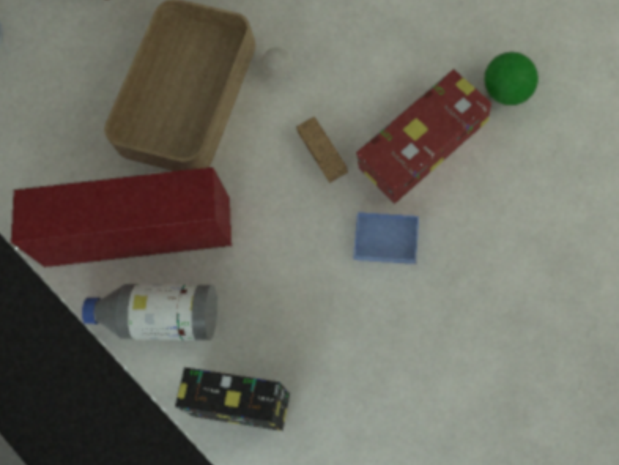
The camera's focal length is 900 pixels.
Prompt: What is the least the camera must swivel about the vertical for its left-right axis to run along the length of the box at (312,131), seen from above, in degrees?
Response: 60°

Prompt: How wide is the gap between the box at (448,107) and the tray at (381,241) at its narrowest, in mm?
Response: 17mm

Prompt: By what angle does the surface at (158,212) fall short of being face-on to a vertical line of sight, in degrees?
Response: 0°

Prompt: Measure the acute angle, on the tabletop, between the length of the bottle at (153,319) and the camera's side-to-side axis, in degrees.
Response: 3°

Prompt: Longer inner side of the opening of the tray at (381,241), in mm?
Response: 70mm

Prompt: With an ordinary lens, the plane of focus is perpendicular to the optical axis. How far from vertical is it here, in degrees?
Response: 71°

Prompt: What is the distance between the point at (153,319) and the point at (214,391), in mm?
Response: 116mm

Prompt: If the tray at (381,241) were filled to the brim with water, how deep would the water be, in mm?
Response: 11mm

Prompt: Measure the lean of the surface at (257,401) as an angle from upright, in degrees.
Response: 90°

